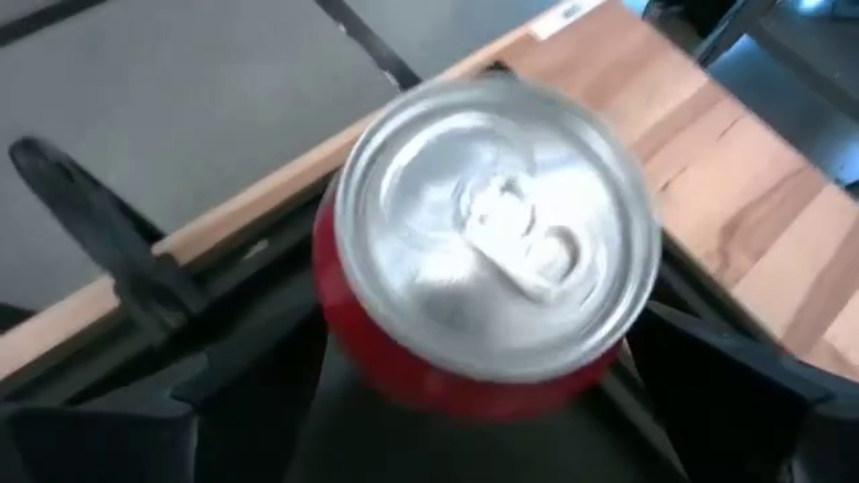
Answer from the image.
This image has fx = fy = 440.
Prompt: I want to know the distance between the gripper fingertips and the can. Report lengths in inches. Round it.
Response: About 2 in

